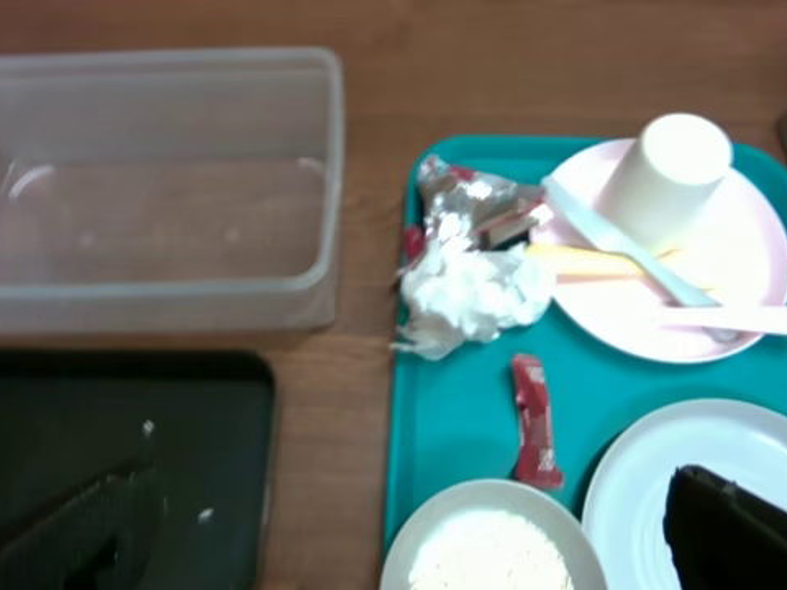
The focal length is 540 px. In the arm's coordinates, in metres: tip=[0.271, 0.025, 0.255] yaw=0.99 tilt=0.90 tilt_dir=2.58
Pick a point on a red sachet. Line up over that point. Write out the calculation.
Red sachet: pixel (532, 420)
Spot straight below the gripper: (418, 529)
Offset right in the image ~ 0.073 m
Offset up in the image ~ 0.066 m
Image right, in the arm's axes = (cos(yaw), sin(yaw)) = (cos(0.99), sin(0.99)) = (0.549, 0.836)
Image up, in the arm's axes = (-sin(yaw), cos(yaw)) = (-0.836, 0.549)
Move = offset right * image right + offset up * image up = 0.073 * (0.549, 0.836) + 0.066 * (-0.836, 0.549) = (-0.015, 0.097) m
New position = tip + move = (0.271, 0.025) + (-0.015, 0.097) = (0.256, 0.122) m
Length of the move = sqrt((-0.015)**2 + 0.097**2) = 0.098 m
Lined up before moving (within 0.02 m)? 0.098 >= 0.02, so no
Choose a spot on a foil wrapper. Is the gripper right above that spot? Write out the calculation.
Foil wrapper: pixel (463, 202)
Spot straight below the gripper: (418, 529)
Offset right in the image ~ 0.033 m
Offset up in the image ~ 0.224 m
Image right, in the arm's axes = (cos(yaw), sin(yaw)) = (cos(0.99), sin(0.99)) = (0.549, 0.836)
Image up, in the arm's axes = (-sin(yaw), cos(yaw)) = (-0.836, 0.549)
Move = offset right * image right + offset up * image up = 0.033 * (0.549, 0.836) + 0.224 * (-0.836, 0.549) = (-0.169, 0.151) m
New position = tip + move = (0.271, 0.025) + (-0.169, 0.151) = (0.102, 0.176) m
Length of the move = sqrt((-0.169)**2 + 0.151**2) = 0.227 m
Lined up (within 0.02 m)? 0.227 >= 0.02, so no
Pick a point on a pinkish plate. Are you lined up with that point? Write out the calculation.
Pinkish plate: pixel (750, 246)
Spot straight below the gripper: (418, 529)
Offset right in the image ~ 0.248 m
Offset up in the image ~ 0.196 m
Image right, in the arm's axes = (cos(yaw), sin(yaw)) = (cos(0.99), sin(0.99)) = (0.549, 0.836)
Image up, in the arm's axes = (-sin(yaw), cos(yaw)) = (-0.836, 0.549)
Move = offset right * image right + offset up * image up = 0.248 * (0.549, 0.836) + 0.196 * (-0.836, 0.549) = (-0.028, 0.315) m
New position = tip + move = (0.271, 0.025) + (-0.028, 0.315) = (0.243, 0.340) m
Length of the move = sqrt((-0.028)**2 + 0.315**2) = 0.316 m
Lined up (within 0.02 m)? 0.316 >= 0.02, so no
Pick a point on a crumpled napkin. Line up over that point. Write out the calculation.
Crumpled napkin: pixel (471, 295)
Spot straight below the gripper: (418, 529)
Offset right in the image ~ 0.033 m
Offset up in the image ~ 0.133 m
Image right, in the arm's axes = (cos(yaw), sin(yaw)) = (cos(0.99), sin(0.99)) = (0.549, 0.836)
Image up, in the arm's axes = (-sin(yaw), cos(yaw)) = (-0.836, 0.549)
Move = offset right * image right + offset up * image up = 0.033 * (0.549, 0.836) + 0.133 * (-0.836, 0.549) = (-0.093, 0.101) m
New position = tip + move = (0.271, 0.025) + (-0.093, 0.101) = (0.178, 0.126) m
Length of the move = sqrt((-0.093)**2 + 0.101**2) = 0.137 m
Lined up before moving (within 0.02 m)? 0.137 >= 0.02, so no
